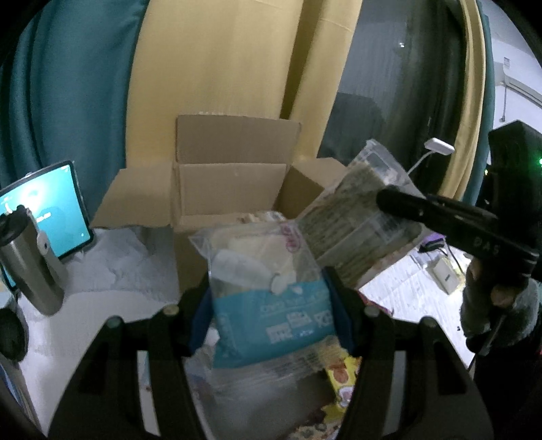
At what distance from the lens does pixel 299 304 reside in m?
0.090

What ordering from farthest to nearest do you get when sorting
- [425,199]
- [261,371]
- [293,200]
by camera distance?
1. [293,200]
2. [425,199]
3. [261,371]

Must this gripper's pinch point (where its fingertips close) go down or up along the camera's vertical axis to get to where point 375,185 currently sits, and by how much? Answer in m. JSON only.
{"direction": "up", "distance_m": 0.061}

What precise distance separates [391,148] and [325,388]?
96.0cm

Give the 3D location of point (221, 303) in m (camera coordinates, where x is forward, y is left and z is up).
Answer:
(0.087, 0.022, -0.039)

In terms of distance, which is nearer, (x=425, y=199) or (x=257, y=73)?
(x=425, y=199)

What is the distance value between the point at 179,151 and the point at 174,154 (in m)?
0.012

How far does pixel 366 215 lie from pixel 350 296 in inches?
3.70

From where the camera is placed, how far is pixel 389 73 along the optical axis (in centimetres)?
54.7

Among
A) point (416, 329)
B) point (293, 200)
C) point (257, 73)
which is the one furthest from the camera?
point (293, 200)

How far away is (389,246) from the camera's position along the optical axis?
14.9cm

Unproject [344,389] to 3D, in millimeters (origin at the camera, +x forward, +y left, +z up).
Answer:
(153, -80, -181)

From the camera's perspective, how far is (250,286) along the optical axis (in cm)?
9.5

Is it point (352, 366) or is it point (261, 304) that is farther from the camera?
point (352, 366)

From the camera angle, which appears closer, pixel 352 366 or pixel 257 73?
pixel 352 366

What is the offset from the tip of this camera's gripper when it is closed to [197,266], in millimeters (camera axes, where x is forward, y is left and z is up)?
(107, 87, -24)

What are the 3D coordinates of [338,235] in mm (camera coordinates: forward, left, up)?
(176, -61, -15)

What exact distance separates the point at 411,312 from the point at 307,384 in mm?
249

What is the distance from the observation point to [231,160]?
16.87 inches

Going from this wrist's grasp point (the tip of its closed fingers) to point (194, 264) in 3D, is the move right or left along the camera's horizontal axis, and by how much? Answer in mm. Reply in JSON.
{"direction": "left", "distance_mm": 90}

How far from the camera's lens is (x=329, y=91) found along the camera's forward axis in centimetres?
37.0

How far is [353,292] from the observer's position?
8.9 cm

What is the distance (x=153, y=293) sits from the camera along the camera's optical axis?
26.5 centimetres

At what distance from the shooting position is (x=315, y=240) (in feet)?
0.624

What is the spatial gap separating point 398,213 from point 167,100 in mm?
380

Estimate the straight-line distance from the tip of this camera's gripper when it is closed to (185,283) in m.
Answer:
0.162

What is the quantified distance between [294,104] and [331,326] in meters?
0.418
